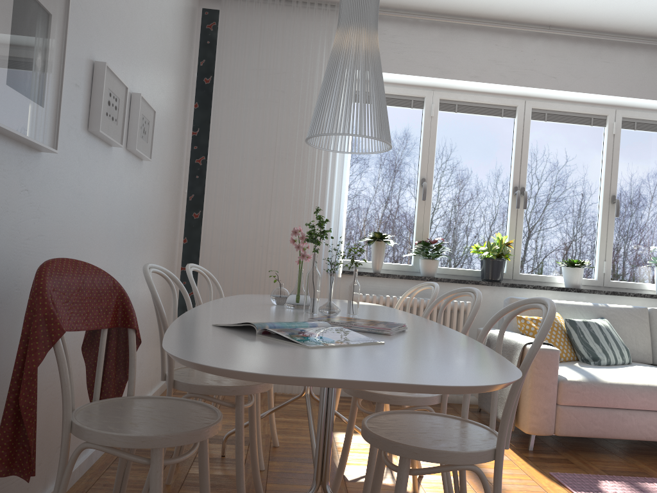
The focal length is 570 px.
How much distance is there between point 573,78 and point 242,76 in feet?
8.31

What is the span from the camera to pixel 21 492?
1.87 metres

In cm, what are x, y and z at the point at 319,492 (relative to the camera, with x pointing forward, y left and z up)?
(241, 4, -100)

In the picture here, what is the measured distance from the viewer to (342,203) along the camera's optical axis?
13.8 ft

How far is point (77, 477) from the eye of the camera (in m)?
2.34

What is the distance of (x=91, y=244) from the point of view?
2.34 metres

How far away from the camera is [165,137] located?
138 inches

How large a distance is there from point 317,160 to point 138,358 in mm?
1873

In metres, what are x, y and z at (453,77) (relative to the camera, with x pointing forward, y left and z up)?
(4.33, -0.95, 1.36)

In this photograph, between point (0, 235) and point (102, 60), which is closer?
point (0, 235)

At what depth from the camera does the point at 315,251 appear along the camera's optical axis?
2202 millimetres

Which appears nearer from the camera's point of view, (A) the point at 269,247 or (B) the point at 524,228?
(A) the point at 269,247

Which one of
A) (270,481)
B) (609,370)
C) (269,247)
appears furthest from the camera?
(269,247)

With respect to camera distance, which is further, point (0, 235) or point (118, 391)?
point (118, 391)

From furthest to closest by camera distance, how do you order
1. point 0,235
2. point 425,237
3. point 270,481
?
1. point 425,237
2. point 270,481
3. point 0,235

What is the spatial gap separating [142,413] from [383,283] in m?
2.85

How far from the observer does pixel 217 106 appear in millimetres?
4117

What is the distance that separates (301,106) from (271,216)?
0.83m

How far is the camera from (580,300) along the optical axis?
173 inches

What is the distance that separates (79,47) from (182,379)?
1.25 m

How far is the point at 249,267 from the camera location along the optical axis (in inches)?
163

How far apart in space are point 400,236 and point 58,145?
3092mm

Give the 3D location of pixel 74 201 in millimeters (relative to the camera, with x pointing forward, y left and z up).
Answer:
(2119, 948, 203)
